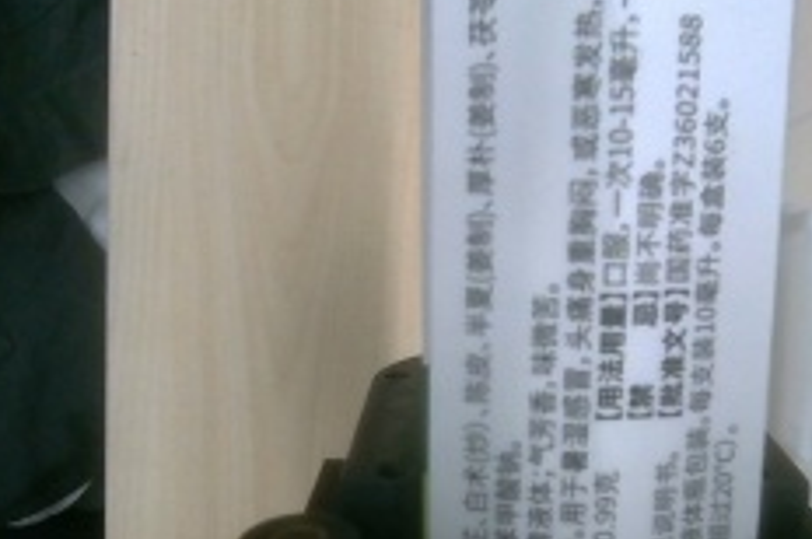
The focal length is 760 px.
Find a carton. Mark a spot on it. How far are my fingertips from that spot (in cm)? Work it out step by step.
Where the fingertips would meet: at (527, 407), depth ≈ 11.2 cm
Carton: at (607, 295), depth ≈ 6.7 cm
Forward = object depth - fingertip depth = 6.7 - 11.2 = -4.5 cm
Right of the fingertips ≈ 0.3 cm
Down from the fingertips ≈ -1.2 cm
Distance = sqrt(forward^2 + right^2 + down^2) = sqrt((-4.5)^2 + 0.3^2 + (-1.2)^2) = 4.7 cm
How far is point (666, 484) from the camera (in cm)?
6.9
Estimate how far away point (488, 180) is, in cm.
6.6
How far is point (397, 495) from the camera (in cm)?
7.7
